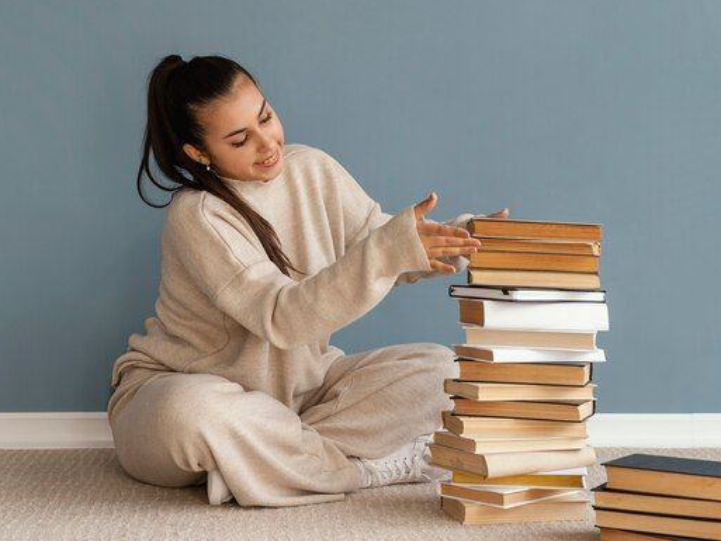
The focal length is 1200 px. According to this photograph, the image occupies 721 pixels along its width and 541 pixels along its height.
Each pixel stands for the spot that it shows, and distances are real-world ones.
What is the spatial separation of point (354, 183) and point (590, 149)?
55 centimetres

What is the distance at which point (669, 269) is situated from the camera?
2553 millimetres

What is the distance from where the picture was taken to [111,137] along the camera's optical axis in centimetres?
249

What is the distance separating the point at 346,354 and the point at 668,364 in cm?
68

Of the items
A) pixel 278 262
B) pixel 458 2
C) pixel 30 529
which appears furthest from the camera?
pixel 458 2

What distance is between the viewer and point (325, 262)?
7.38 feet

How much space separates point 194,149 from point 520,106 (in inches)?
30.3

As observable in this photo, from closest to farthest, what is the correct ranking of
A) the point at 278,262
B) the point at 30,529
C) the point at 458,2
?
the point at 30,529, the point at 278,262, the point at 458,2

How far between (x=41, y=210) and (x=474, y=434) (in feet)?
3.72

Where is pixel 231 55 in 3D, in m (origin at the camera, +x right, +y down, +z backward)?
(-0.27, -0.45, -2.49)

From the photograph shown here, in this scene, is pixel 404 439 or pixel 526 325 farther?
pixel 404 439

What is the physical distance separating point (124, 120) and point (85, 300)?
39 cm

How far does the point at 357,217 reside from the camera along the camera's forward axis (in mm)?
2297

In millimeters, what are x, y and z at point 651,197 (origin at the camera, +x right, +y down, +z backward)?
(606, -153, -2542)

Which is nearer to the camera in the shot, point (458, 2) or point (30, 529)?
point (30, 529)

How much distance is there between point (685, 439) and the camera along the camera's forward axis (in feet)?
8.40

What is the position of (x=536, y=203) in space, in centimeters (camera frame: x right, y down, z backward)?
(37, -14, -253)

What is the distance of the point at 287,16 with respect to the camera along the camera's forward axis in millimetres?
2493

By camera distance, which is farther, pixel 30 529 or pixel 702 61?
pixel 702 61

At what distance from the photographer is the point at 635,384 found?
257 centimetres

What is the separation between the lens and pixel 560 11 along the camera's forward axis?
2.51 m

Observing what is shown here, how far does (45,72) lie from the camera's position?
8.14 feet

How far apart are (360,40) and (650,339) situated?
872 mm
